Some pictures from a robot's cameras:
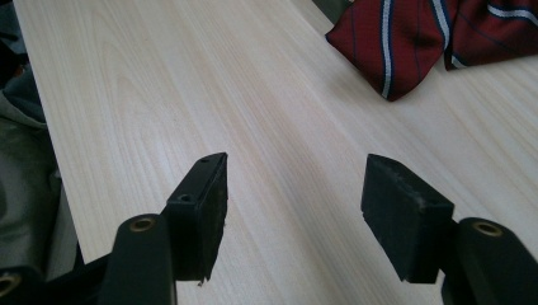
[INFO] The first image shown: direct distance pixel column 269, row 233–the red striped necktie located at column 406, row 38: 141 mm
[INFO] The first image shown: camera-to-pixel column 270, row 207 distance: 170 mm
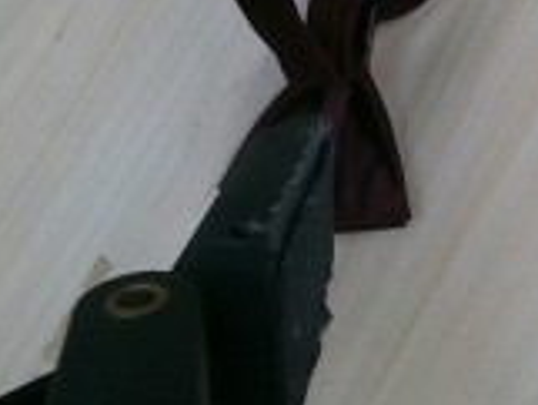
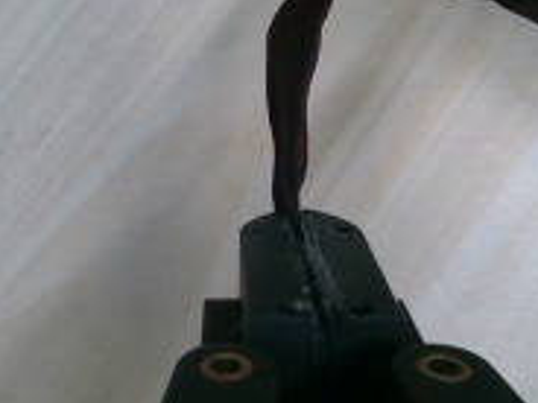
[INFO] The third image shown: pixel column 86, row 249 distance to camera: 143 mm
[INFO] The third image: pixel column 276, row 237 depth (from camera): 111 mm
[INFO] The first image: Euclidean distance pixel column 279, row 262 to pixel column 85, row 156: 161 mm
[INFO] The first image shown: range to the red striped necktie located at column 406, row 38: 162 mm
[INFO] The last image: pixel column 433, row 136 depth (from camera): 147 mm
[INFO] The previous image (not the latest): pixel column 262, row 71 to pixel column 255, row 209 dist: 171 mm
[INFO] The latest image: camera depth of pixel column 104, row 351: 142 mm
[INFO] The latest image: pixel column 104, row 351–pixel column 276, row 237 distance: 57 mm
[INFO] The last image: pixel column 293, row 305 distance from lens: 85 mm
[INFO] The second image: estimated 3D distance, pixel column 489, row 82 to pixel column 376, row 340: 91 mm
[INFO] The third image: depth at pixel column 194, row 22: 146 mm
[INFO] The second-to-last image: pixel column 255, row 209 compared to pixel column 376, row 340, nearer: pixel column 255, row 209
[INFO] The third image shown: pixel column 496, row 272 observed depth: 146 mm
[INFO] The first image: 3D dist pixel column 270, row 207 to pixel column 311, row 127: 58 mm
